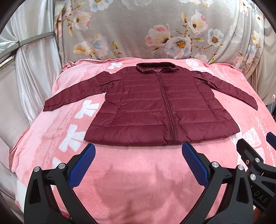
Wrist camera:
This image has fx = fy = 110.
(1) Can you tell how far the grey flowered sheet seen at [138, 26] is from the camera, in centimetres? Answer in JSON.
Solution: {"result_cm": 51.2}
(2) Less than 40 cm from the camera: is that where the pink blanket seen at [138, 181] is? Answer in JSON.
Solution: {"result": true}
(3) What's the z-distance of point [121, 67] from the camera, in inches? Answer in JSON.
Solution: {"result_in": 26.0}
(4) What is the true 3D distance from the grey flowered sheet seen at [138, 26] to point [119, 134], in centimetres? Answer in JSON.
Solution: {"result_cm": 65.3}
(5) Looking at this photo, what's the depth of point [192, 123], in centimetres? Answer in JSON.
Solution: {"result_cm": 27.8}
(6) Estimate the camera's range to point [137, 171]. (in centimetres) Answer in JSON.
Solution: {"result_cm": 22.4}
